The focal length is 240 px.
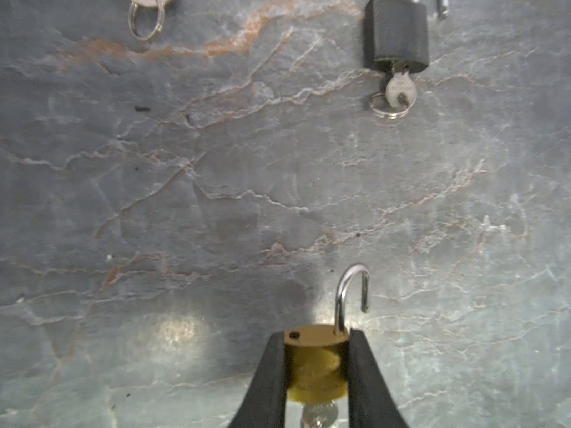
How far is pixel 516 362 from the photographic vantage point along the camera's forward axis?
5.44 inches

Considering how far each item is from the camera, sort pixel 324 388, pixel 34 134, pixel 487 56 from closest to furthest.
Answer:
1. pixel 324 388
2. pixel 34 134
3. pixel 487 56

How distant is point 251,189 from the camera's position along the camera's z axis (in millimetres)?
116

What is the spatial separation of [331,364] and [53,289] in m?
0.114

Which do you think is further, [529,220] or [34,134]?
[529,220]

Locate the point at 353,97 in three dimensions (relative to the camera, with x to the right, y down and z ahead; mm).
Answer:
(36, -56, 120)

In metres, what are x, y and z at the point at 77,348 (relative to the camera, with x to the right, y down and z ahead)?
(-0.085, 0.052, 0.110)

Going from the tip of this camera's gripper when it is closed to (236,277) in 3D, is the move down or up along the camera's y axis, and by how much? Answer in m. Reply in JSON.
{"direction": "up", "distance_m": 0.022}

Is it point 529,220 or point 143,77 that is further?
point 529,220

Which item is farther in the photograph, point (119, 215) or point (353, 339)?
point (119, 215)

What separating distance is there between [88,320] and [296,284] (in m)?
0.088

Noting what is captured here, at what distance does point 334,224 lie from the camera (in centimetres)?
12.1

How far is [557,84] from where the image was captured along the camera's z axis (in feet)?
0.447

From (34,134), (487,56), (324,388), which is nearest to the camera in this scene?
(324,388)

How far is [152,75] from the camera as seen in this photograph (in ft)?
0.360

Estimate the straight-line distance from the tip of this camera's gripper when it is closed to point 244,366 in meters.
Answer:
0.042

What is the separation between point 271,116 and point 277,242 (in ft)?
0.187

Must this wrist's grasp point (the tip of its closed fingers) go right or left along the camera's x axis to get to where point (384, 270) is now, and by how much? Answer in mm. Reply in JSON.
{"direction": "right", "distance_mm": 44}

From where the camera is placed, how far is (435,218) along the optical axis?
12.8cm

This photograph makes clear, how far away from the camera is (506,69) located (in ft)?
0.430

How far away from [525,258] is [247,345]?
0.571ft

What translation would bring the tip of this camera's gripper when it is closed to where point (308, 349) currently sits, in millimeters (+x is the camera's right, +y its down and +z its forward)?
(-2, -7, -13)

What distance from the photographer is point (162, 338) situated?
0.374 feet

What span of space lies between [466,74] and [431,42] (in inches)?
1.07

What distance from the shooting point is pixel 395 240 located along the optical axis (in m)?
0.126

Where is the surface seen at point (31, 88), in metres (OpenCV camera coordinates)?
(-0.098, -0.046, 0.105)

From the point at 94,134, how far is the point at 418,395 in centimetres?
20.1
